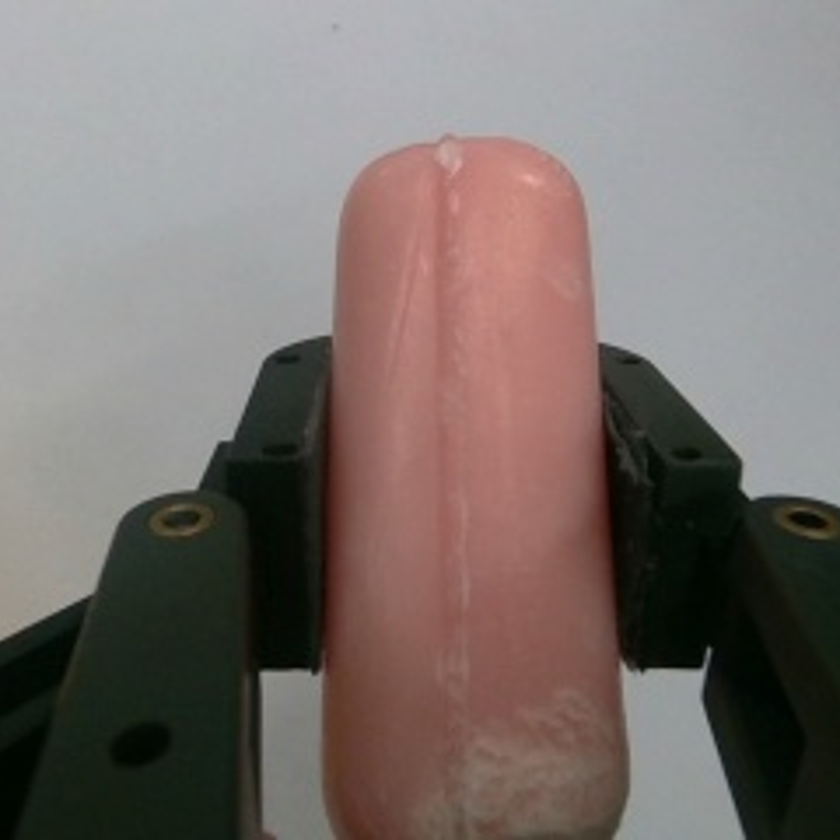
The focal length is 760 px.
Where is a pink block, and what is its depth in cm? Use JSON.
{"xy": [477, 750], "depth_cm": 7.3}
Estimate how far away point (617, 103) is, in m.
0.303
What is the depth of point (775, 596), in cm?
6.7
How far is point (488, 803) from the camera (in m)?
0.072
